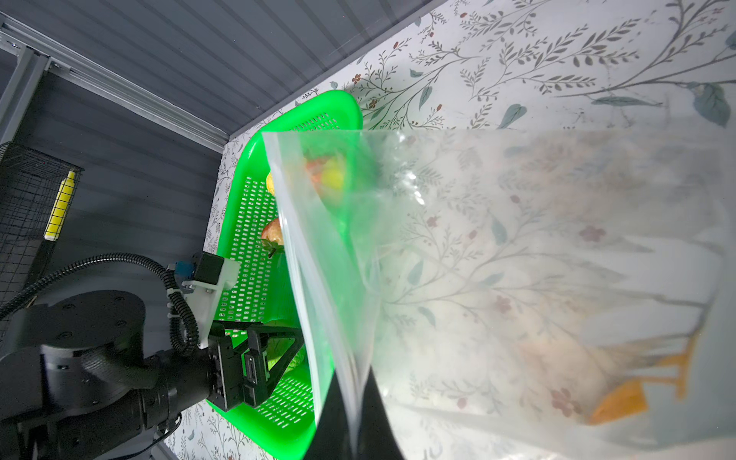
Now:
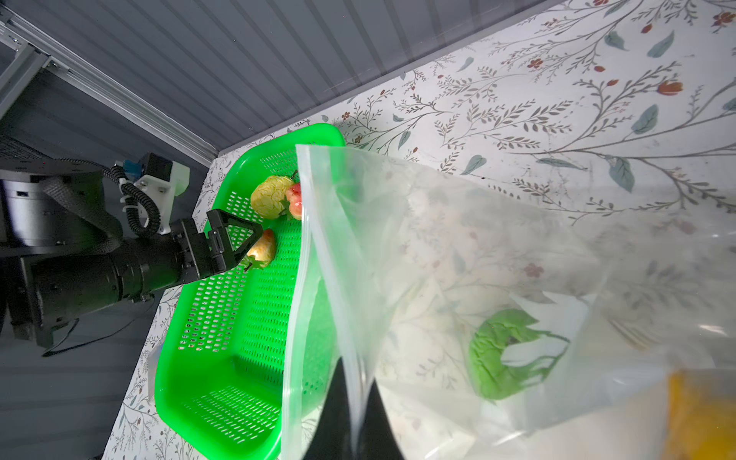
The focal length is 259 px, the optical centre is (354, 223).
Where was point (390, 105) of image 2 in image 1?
[406, 59]
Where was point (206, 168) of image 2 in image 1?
[219, 154]
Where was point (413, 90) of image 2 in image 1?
[431, 37]
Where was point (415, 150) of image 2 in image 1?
[439, 107]
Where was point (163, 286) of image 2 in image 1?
moved
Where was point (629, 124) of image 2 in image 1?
[723, 38]
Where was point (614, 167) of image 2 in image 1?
[701, 97]
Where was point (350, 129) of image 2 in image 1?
[363, 93]
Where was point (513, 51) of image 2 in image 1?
out of view
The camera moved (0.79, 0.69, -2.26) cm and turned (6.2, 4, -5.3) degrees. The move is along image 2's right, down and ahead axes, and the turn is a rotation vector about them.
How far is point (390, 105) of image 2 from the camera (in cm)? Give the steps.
Same point in image 1: (406, 59)
Lens distortion: small, but non-square pixels can throw off triangulation
Depth by eye ≈ 44.0 cm
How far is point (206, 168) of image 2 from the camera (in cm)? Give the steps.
Same point in image 1: (219, 154)
Lens distortion: small
With the camera's turn undone = (219, 154) rotated by (-6.2, -4, 5.3) degrees = (205, 168)
Shift in x = 205 − 206 = -1 px, too small to triangulate
Depth by eye ≈ 80.2 cm
